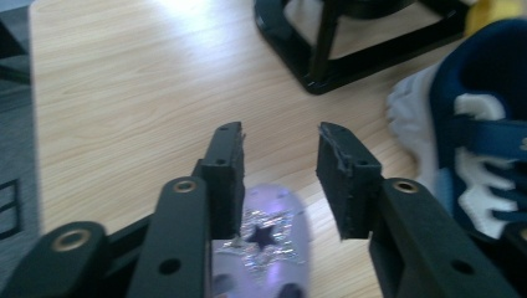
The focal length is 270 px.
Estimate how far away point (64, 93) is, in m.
0.276
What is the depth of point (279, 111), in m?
0.267
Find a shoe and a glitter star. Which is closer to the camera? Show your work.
Shoe: pixel (458, 103), depth ≈ 17.3 cm
Glitter star: pixel (270, 251), depth ≈ 15.3 cm
Comparison: 15.3 < 17.3
Closer: glitter star
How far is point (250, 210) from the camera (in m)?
0.169
